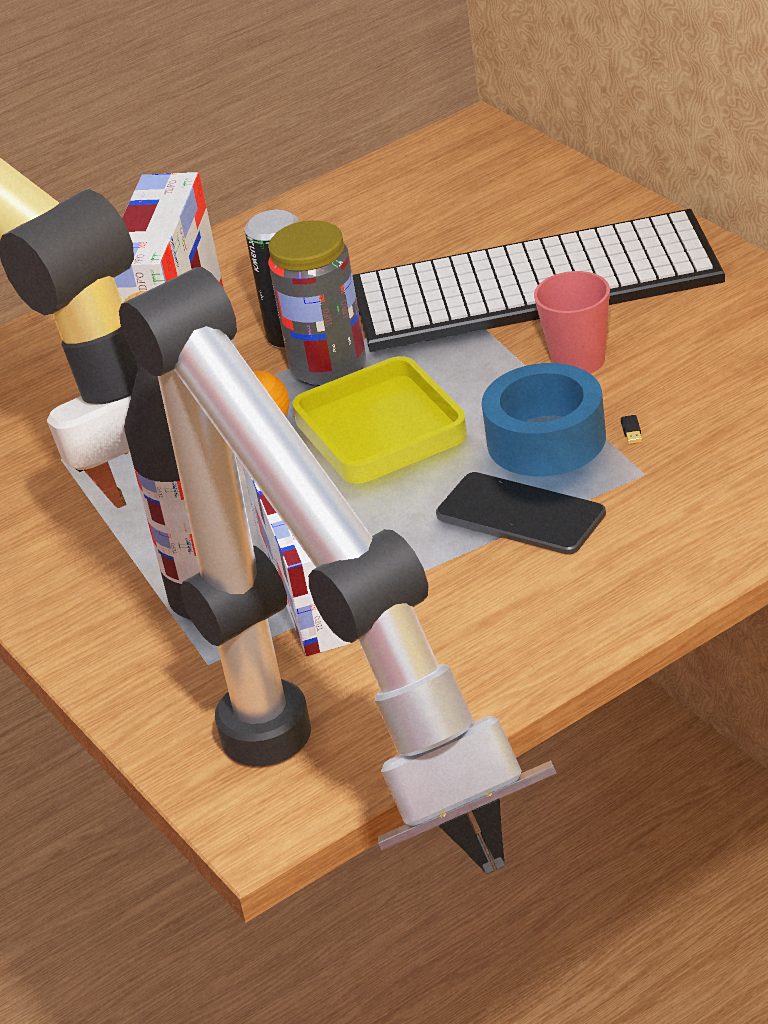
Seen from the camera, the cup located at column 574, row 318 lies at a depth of 6.9 feet.
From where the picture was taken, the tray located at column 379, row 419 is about 7.0 feet away.
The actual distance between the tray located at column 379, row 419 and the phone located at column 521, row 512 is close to 0.7 feet.
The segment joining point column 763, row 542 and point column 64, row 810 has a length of 4.1 feet.
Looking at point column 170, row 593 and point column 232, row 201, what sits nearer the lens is point column 170, row 593.
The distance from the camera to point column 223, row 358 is 5.1 feet.
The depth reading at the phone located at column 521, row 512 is 6.5 feet.
